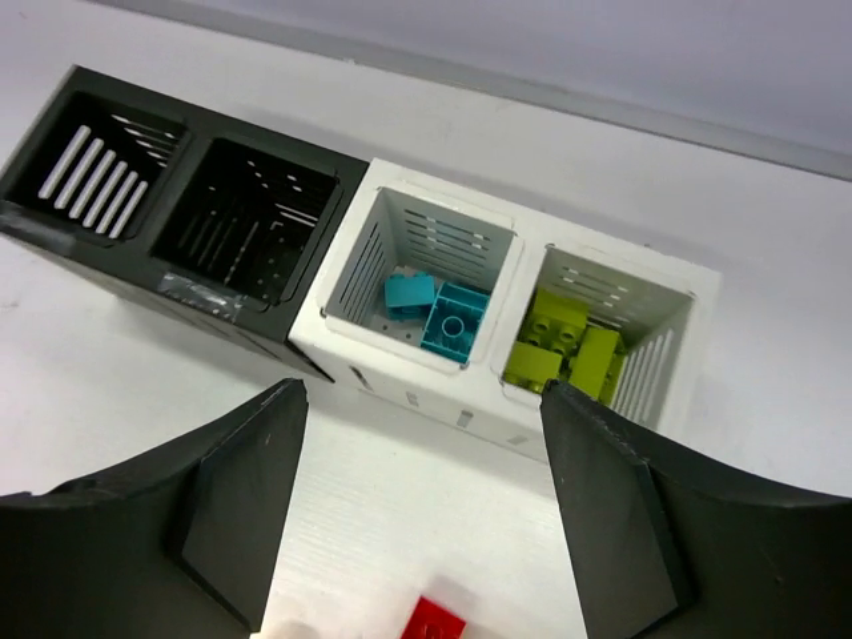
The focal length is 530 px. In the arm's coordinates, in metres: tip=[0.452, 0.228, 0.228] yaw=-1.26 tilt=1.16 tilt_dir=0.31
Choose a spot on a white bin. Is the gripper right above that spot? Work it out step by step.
White bin: at (507, 249)
Where the gripper would land: (433, 445)
Error right in the image ≈ 0.043 m
Error up in the image ≈ 0.094 m
Image right, in the arm's axes = (cos(yaw), sin(yaw)) = (cos(-1.26), sin(-1.26)) = (0.306, -0.952)
Image up, in the arm's axes = (-sin(yaw), cos(yaw)) = (0.952, 0.306)
Move = error right * image right + error up * image up = 0.043 * (0.306, -0.952) + 0.094 * (0.952, 0.306) = (0.103, -0.012) m
Target = tip + move = (0.452, 0.228) + (0.103, -0.012) = (0.555, 0.216) m
Length of the move = sqrt(0.103^2 + (-0.012)^2) = 0.104 m
Lined up (within 0.02 m)? 0.104 >= 0.02, so no
